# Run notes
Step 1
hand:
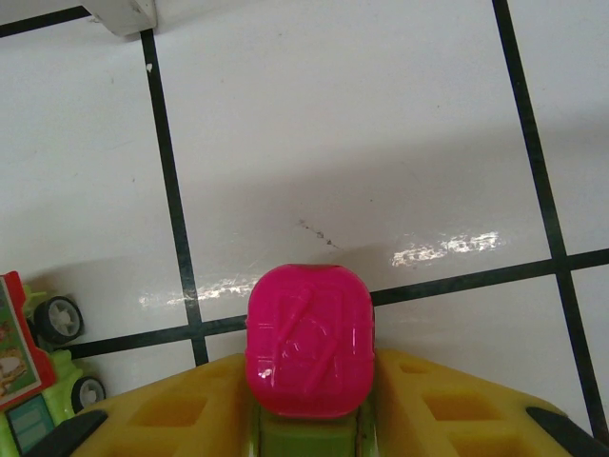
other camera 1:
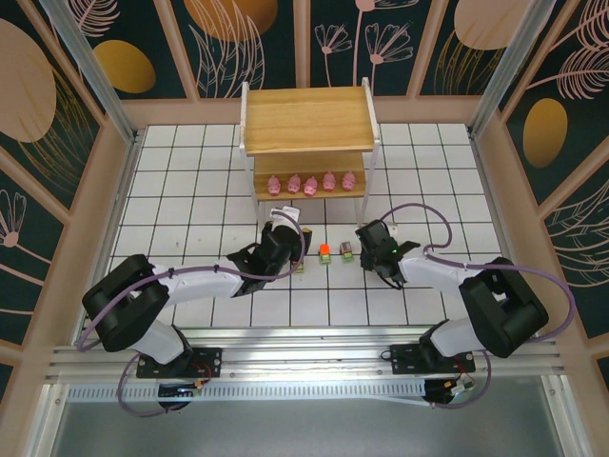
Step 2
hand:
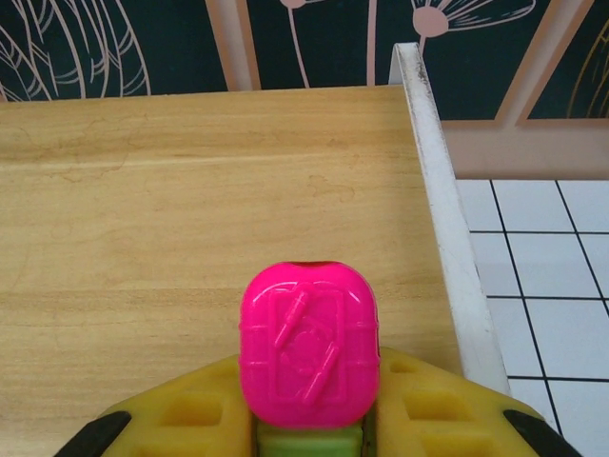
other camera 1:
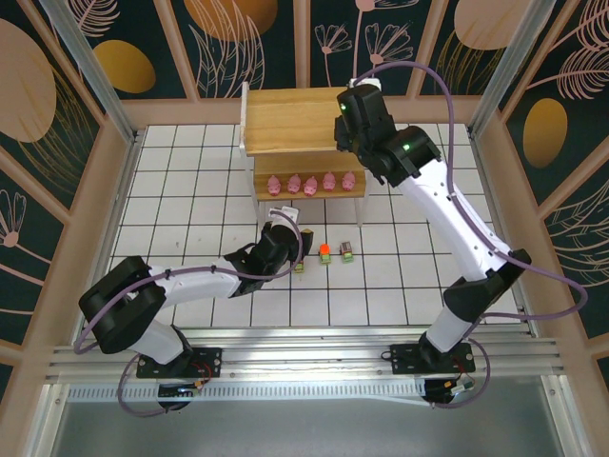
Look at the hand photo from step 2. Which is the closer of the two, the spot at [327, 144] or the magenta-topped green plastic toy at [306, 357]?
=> Should be the magenta-topped green plastic toy at [306, 357].
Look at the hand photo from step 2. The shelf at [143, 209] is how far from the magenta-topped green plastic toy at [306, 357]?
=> It's about 13.7 centimetres.
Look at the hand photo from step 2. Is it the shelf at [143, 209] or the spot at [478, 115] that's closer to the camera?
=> The closer one is the shelf at [143, 209].
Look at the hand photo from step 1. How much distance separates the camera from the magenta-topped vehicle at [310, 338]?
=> Depth: 6.8 centimetres.
